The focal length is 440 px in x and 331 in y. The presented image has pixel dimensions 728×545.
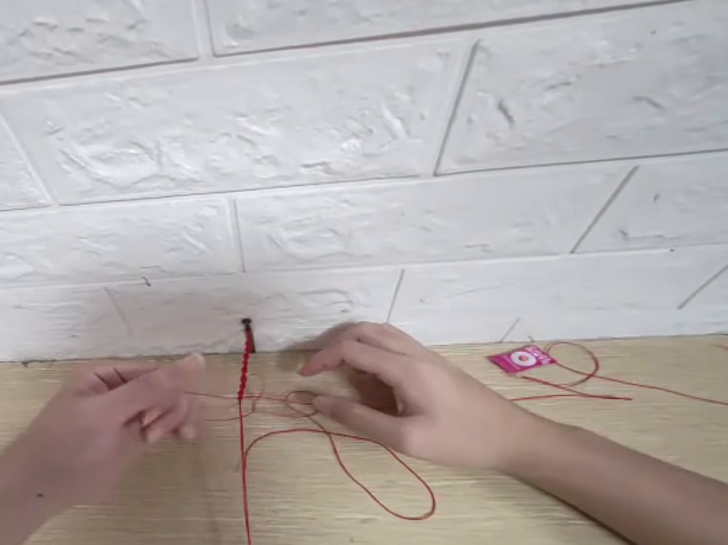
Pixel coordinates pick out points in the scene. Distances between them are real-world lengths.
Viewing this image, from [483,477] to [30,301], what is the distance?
34.0cm

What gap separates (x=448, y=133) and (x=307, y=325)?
7.31 inches

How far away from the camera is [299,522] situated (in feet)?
0.797

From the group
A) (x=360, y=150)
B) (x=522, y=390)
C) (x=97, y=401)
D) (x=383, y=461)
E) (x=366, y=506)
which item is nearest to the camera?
(x=97, y=401)

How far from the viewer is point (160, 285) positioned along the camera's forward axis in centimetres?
27.3

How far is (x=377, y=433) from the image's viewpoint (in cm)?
26.5

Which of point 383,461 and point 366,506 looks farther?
point 383,461

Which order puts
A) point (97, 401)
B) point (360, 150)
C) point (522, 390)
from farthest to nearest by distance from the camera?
point (522, 390) > point (360, 150) > point (97, 401)

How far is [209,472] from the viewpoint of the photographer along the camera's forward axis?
0.258 metres

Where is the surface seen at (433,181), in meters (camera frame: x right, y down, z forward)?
(0.031, -0.060, 0.259)

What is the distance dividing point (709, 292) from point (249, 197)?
0.336 m

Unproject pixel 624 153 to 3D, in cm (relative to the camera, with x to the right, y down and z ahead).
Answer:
(11.6, -7.3, 27.4)

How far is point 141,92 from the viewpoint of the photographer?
181mm

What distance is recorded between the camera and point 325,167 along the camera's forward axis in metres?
0.234

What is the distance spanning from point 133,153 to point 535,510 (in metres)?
0.342

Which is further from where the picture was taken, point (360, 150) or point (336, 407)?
point (336, 407)

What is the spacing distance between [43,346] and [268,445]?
213 millimetres

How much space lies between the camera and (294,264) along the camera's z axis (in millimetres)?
283

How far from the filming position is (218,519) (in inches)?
9.22

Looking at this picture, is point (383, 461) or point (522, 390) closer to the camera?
point (383, 461)

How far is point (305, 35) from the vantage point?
0.185 m

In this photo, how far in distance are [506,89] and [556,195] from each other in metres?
0.087

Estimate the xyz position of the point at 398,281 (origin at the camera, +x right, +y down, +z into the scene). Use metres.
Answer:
(0.020, 0.009, 0.321)
